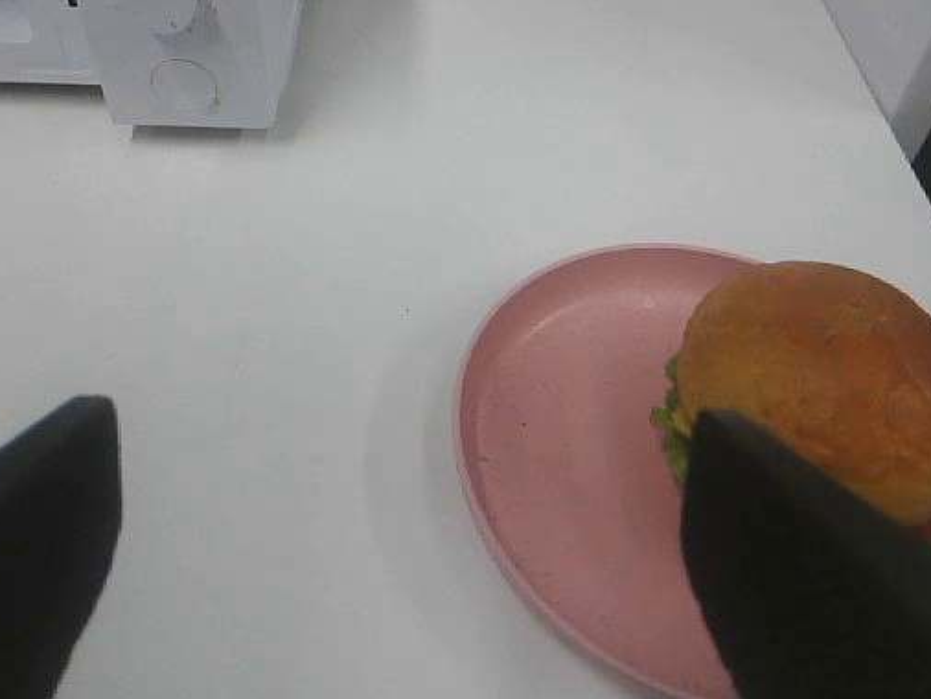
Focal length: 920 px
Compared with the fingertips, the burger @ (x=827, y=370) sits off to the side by 5 inches to the right.
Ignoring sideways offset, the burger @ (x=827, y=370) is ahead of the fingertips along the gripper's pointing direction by 6 inches.
